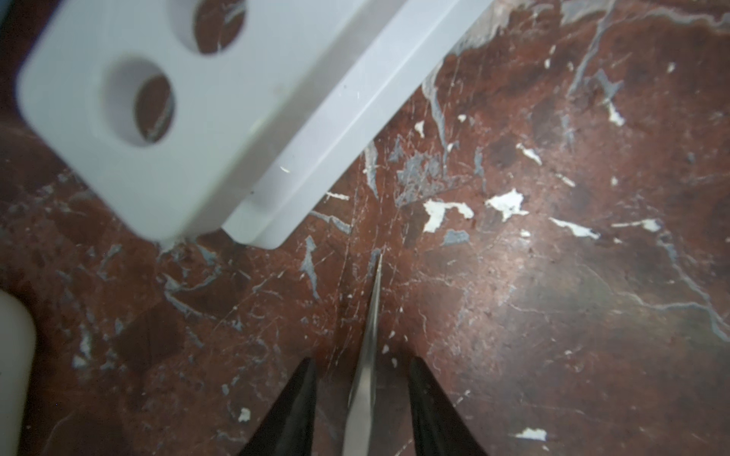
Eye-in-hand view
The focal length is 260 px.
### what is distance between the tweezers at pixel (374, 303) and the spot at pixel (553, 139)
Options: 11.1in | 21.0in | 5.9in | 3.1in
3.1in

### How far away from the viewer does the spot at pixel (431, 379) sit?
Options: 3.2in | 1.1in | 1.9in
3.2in

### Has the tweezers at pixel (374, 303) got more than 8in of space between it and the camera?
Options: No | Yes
No

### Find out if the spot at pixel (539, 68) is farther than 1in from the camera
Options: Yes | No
Yes

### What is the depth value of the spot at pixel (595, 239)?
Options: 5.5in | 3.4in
3.4in

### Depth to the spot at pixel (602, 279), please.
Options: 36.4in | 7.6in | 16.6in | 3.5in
3.5in

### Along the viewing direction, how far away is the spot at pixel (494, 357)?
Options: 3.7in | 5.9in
3.7in

